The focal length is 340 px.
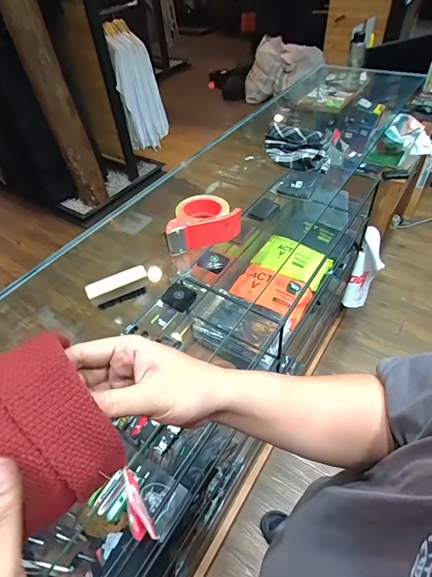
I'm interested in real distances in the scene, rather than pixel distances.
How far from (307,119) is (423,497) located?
1.94 metres

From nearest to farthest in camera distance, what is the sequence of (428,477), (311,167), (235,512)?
(428,477) → (311,167) → (235,512)

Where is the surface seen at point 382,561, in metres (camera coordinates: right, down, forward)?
(0.133, 0.219, 0.276)

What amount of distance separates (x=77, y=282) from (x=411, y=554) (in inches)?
99.43

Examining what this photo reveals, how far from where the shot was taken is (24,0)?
82.25 inches

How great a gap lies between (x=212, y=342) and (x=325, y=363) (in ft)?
3.09

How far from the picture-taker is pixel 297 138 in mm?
867

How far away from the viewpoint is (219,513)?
1286 mm

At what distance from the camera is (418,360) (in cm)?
41.5

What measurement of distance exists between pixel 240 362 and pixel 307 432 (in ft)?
2.86

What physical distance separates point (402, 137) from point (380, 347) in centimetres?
109.4

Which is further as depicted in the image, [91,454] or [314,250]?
[314,250]

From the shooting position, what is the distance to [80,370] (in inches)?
12.31

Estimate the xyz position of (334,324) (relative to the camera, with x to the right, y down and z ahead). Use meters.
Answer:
(0.683, 0.207, 1.990)

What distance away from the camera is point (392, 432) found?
38.0cm

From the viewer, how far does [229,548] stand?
1.34m

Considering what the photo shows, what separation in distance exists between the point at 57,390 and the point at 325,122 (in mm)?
1873

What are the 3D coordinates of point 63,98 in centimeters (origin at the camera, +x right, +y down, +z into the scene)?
(-107.3, -133.6, 243.1)

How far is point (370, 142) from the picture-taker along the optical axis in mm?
1744

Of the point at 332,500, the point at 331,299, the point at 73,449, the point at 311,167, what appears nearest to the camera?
the point at 73,449

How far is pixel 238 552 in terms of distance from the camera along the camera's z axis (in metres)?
1.34

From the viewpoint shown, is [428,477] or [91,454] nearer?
[91,454]

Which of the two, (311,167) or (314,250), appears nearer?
(311,167)
